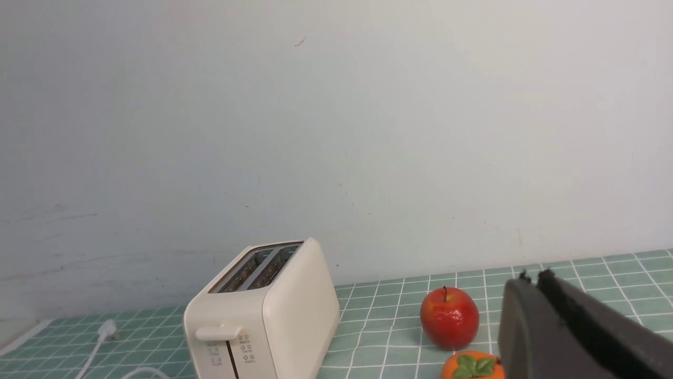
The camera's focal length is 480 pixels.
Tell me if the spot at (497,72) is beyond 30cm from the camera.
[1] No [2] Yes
2
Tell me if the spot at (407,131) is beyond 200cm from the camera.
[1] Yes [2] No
2
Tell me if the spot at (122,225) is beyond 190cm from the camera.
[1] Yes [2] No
2
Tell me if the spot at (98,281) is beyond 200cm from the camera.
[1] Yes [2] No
2
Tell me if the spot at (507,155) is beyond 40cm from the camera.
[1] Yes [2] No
1
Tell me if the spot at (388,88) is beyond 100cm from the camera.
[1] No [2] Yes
1
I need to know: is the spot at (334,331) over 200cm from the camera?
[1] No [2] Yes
1
